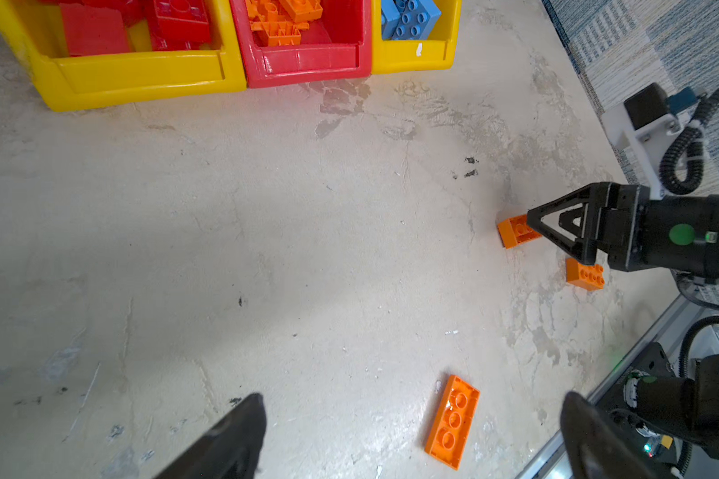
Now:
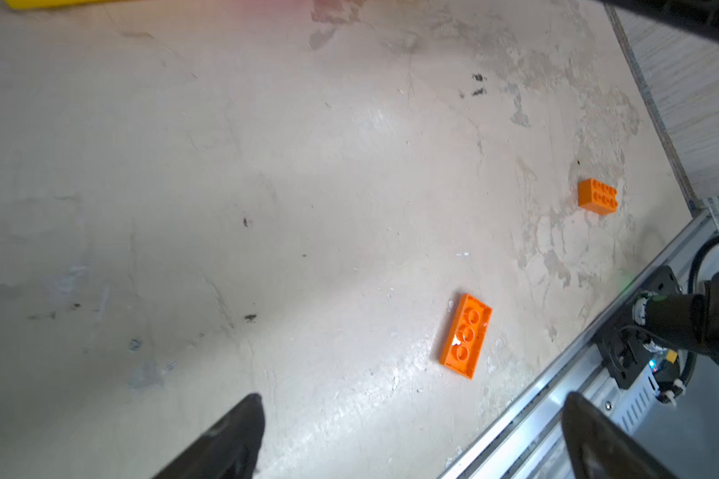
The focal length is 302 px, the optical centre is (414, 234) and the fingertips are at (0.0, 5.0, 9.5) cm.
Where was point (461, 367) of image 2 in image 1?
[446, 456]
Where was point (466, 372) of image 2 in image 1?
[452, 461]
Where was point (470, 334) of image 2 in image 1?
[457, 419]
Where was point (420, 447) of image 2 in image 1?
out of view
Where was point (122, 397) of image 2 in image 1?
out of view
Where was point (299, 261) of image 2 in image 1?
[289, 340]
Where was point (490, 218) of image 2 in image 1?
[480, 295]
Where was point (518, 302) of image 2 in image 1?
[507, 383]
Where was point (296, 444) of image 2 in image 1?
out of view
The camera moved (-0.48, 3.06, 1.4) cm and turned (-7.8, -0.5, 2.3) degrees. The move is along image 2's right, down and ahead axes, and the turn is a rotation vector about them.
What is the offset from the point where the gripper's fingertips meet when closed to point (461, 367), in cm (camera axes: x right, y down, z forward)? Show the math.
Match in image 1: (446, 456)
Lens distortion: small, but non-square pixels can throw off triangulation
Depth ~ 27.1 cm
Right of the camera ~ 4.2 cm
Down from the camera ~ 11.3 cm
From the fingertips = (right, down, depth) - fingertips = (4.2, 11.3, 27.1) - (0.0, 5.0, 9.5) = (4.2, 6.3, 17.6) cm
Is that point where the fingertips would close? no
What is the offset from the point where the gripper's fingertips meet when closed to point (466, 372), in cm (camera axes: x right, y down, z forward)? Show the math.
Match in image 1: (452, 461)
Lens distortion: small, but non-square pixels can throw off triangulation
Depth ~ 27.2 cm
Right of the camera ~ 4.7 cm
Down from the camera ~ 11.7 cm
From the fingertips = (right, down, depth) - fingertips = (4.7, 11.7, 27.2) - (0.0, 5.0, 9.5) = (4.7, 6.7, 17.7) cm
Is that point where the fingertips would close? no
